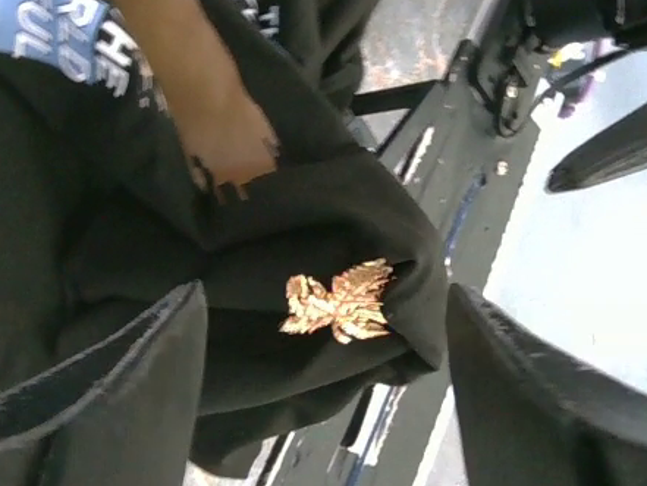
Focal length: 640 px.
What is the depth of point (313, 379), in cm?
22.5
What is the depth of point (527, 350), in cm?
10.1
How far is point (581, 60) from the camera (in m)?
0.532
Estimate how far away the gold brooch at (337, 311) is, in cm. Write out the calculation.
True span ≈ 2.2 cm
Endpoints: (332, 281), (344, 343)
Span in the image = √((344 − 332)² + (343 − 281)²) = 63 px
Distance from the camera = focal length × true span / span in the image = 640 × 2.2 / 63 = 22.3 cm
